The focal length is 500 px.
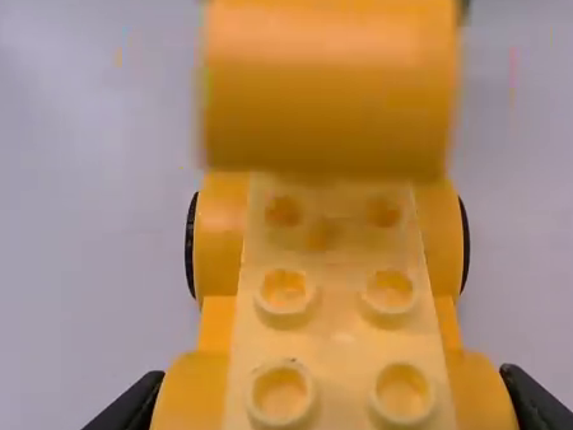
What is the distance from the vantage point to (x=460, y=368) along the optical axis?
78 millimetres

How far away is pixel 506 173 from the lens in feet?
0.499

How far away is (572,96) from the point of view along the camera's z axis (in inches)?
7.00

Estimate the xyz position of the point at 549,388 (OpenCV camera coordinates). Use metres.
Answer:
(0.058, 0.039, 0.106)

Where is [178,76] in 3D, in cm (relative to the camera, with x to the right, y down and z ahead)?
(-4.1, -5.4, 19.8)

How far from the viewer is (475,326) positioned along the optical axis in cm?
11.7

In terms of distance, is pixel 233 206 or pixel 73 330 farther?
pixel 73 330

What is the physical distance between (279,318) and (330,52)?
0.126ft

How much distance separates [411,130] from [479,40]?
0.173m

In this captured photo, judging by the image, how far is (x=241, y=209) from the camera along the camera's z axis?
0.332ft

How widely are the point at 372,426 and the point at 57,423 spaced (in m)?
0.076

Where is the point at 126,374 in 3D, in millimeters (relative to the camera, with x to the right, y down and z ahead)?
(-36, 36, 115)

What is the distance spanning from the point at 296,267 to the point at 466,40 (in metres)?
0.170

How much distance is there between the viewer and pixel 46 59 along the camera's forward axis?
212mm

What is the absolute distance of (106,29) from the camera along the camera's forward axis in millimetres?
227

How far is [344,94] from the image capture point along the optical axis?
0.203 ft

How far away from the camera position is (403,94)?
0.061 m

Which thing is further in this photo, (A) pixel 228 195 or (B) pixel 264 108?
(A) pixel 228 195

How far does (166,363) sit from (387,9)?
90 mm

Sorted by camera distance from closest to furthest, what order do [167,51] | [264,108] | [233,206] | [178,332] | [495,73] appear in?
[264,108] → [233,206] → [178,332] → [495,73] → [167,51]

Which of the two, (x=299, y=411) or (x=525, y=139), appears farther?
(x=525, y=139)

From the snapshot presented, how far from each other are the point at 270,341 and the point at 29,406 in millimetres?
69

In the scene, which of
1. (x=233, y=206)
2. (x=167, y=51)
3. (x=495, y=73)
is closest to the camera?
(x=233, y=206)
